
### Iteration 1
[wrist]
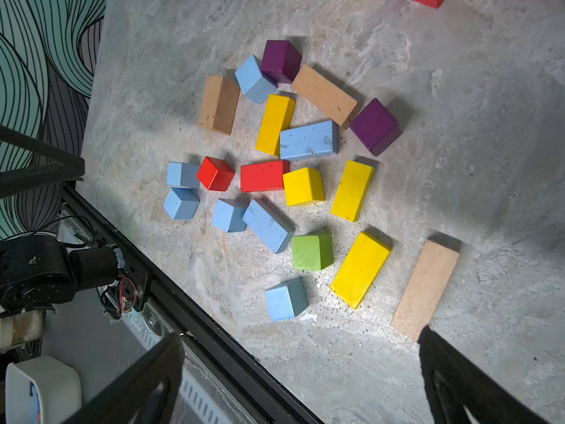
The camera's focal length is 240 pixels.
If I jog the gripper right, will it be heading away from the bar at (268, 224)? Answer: yes
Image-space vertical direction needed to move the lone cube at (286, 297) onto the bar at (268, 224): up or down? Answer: up
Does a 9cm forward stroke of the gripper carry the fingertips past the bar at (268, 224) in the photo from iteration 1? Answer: no

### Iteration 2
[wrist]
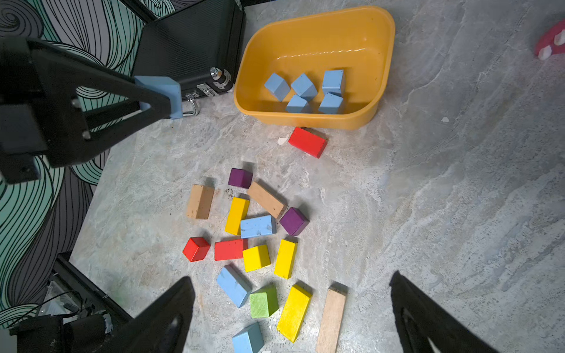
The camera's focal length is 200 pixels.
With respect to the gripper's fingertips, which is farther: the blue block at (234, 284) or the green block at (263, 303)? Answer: the blue block
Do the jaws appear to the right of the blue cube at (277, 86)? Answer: yes
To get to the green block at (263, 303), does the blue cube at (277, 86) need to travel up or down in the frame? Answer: down
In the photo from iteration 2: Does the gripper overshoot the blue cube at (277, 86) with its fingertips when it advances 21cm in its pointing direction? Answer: no
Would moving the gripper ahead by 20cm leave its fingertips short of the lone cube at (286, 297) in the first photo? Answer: no
